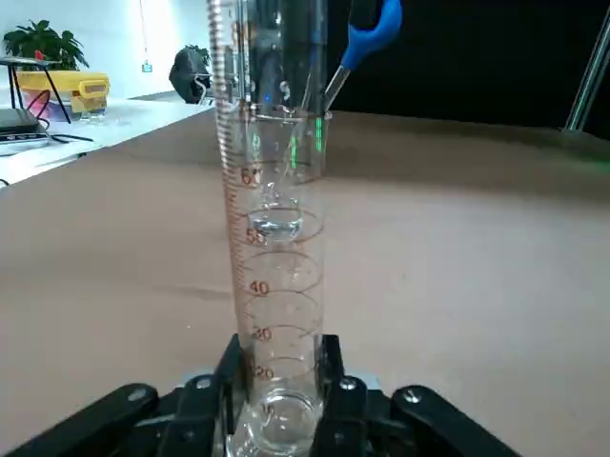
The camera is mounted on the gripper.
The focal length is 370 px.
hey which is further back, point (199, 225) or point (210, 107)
Point (210, 107) sits farther back.
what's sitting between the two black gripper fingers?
a clear measuring cylinder
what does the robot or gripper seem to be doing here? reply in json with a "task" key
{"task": "gripping a graduated cylinder"}
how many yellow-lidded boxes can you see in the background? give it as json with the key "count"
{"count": 1}
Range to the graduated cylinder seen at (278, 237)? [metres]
It's 0.111 m away.
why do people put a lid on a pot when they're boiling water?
it keeps the heat in so the water boils faster.
